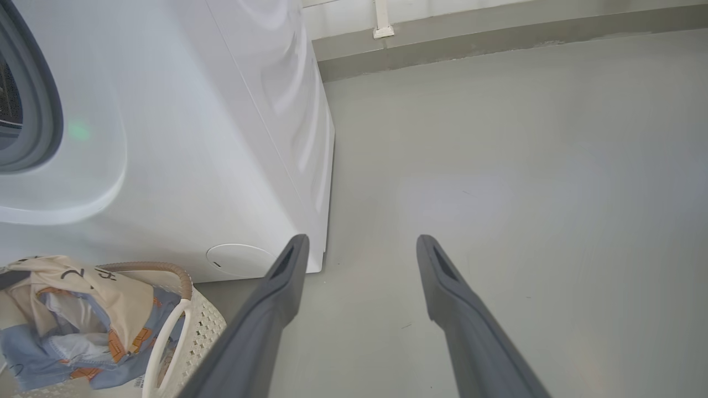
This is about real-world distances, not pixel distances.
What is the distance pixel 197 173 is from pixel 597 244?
1.784 ft

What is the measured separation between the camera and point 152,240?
0.356 metres

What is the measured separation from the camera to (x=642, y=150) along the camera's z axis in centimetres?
49.8

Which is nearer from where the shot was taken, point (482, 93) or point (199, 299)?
point (199, 299)

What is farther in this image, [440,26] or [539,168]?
[440,26]

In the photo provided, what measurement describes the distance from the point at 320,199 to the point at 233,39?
0.907ft

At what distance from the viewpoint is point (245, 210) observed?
0.309 m

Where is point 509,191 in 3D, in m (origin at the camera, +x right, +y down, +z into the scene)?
(0.285, -0.013, 0.493)

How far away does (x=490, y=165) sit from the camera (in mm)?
545

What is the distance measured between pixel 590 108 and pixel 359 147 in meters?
0.540

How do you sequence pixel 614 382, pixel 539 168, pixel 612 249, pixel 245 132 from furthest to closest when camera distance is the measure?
pixel 539 168, pixel 612 249, pixel 614 382, pixel 245 132

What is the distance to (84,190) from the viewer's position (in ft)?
0.998

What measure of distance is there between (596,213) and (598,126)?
0.259m

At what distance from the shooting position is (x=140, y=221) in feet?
1.064

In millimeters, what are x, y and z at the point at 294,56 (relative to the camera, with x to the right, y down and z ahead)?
(-86, -209, 397)

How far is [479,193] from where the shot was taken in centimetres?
50.3

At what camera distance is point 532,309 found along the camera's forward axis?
1.168 ft

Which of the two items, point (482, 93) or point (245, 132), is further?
point (482, 93)

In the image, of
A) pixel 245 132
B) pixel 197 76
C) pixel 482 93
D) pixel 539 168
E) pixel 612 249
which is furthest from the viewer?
pixel 482 93

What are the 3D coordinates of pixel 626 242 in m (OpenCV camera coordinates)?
(0.407, 0.065, 0.389)

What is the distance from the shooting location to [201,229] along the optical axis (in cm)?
33.6

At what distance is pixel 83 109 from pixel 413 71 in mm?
869

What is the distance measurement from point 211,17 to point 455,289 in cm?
24.4
